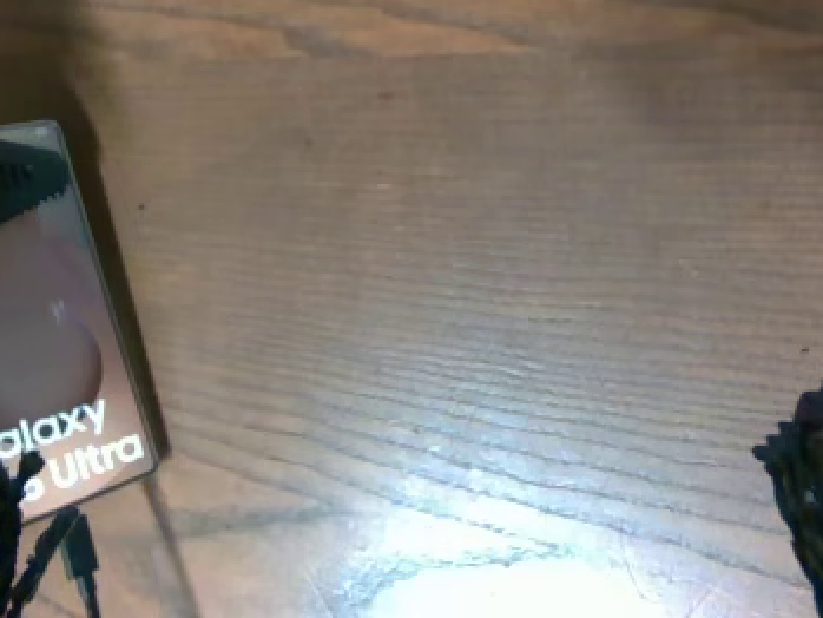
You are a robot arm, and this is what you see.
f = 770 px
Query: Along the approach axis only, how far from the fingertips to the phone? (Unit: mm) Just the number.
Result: 186
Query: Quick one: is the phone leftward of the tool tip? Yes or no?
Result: Yes
